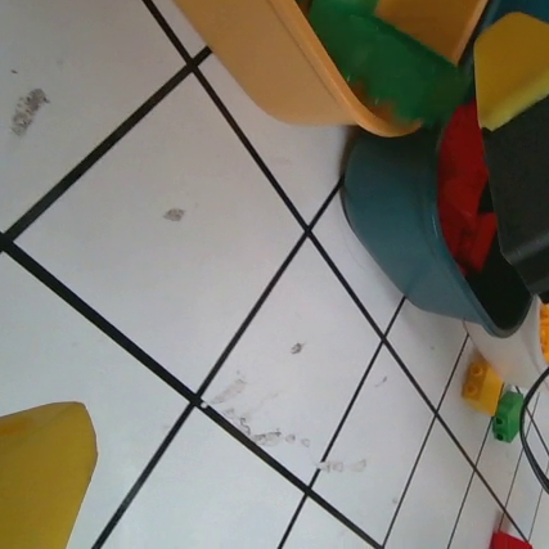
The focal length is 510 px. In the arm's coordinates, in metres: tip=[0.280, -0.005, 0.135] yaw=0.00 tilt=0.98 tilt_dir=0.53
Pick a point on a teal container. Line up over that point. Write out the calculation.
Teal container: pixel (391, 179)
Spot straight below the gripper: (52, 338)
Error right in the picture ~ 0.140 m
Error up in the picture ~ 0.061 m
Picture right, in the arm's axes = (cos(yaw), sin(yaw)) = (cos(0.00), sin(0.00)) = (1.000, 0.000)
Picture up, in the arm's axes = (-sin(yaw), cos(yaw)) = (0.000, 1.000)
Move = error right * picture right + error up * picture up = 0.140 * (1.000, 0.000) + 0.061 * (0.000, 1.000) = (0.140, 0.061) m
New position = tip + move = (0.280, -0.005) + (0.140, 0.061) = (0.420, 0.056) m
Distance to move = sqrt(0.140**2 + 0.061**2) = 0.153 m
Lined up to begin with (within 0.02 m)? 0.153 >= 0.02, so no
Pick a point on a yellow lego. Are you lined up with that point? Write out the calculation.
Yellow lego: pixel (482, 387)
Spot straight below the gripper: (52, 338)
Error right in the picture ~ 0.319 m
Error up in the picture ~ -0.092 m
Picture right, in the arm's axes = (cos(yaw), sin(yaw)) = (cos(0.00), sin(0.00)) = (1.000, 0.000)
Picture up, in the arm's axes = (-sin(yaw), cos(yaw)) = (0.000, 1.000)
Move = error right * picture right + error up * picture up = 0.319 * (1.000, 0.000) + (-0.092) * (0.000, 1.000) = (0.319, -0.092) m
New position = tip + move = (0.280, -0.005) + (0.319, -0.092) = (0.599, -0.097) m
Distance to move = sqrt(0.319**2 + (-0.092)**2) = 0.332 m
Lined up (within 0.02 m)? 0.332 >= 0.02, so no
